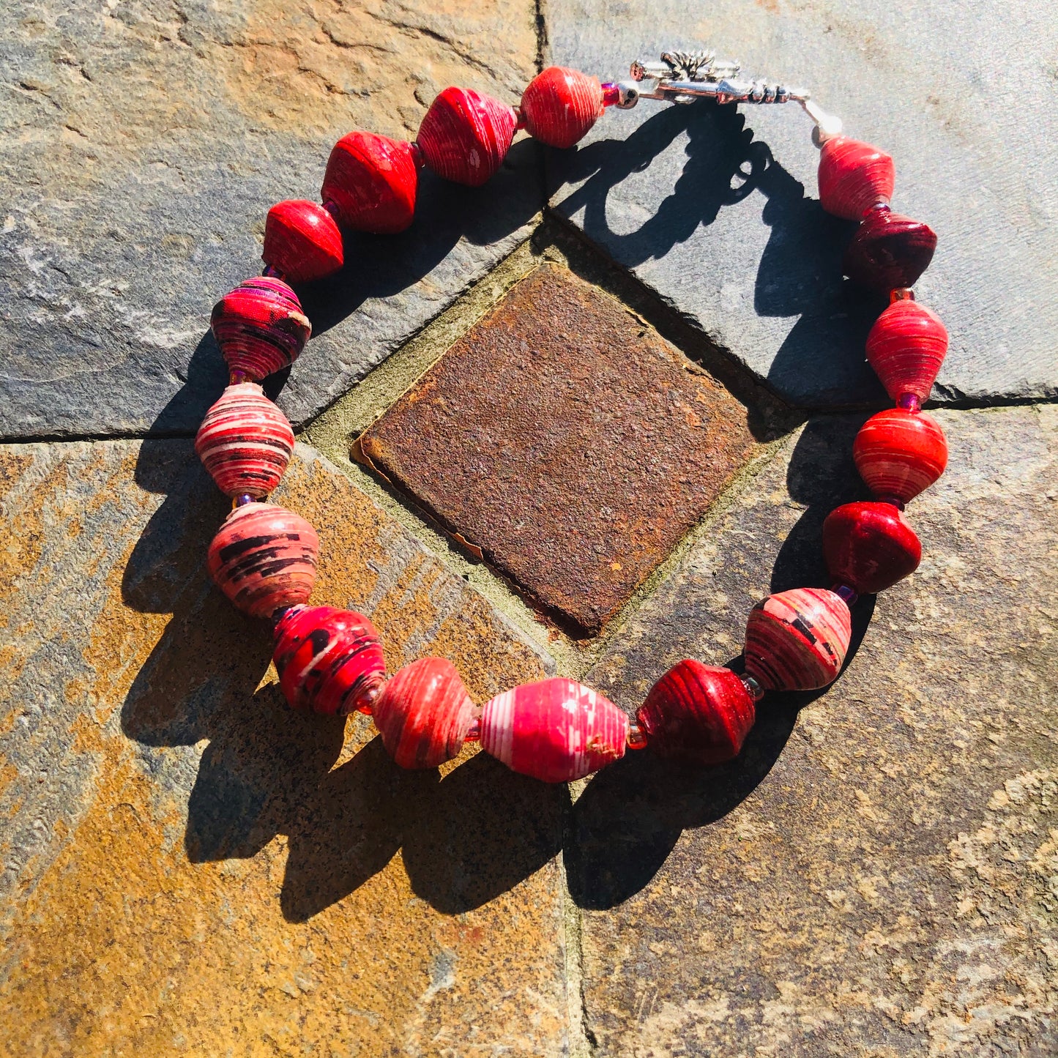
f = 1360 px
[request] Does the paper bead bracelet @ <560, 708> fit in 4 centimeters of space side to side? True or false?
[reply] False
[request] Does the red paper bead @ <553, 730> fit in 2 centimeters of space side to side? True or false?
[reply] True
[request] The paper bead bracelet @ <560, 708> or the silver toggle clasp @ <724, 87>: which one is farther away from the camera?
[reply] The silver toggle clasp
